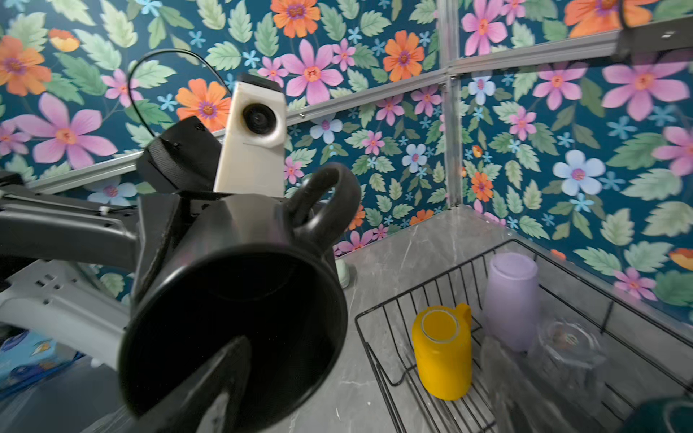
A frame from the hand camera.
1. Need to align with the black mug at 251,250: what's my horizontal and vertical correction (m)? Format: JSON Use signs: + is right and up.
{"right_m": -0.039, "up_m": 0.036}
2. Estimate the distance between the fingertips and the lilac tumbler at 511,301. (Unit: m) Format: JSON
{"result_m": 0.346}
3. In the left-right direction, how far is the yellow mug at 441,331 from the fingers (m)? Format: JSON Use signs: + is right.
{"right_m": 0.110}
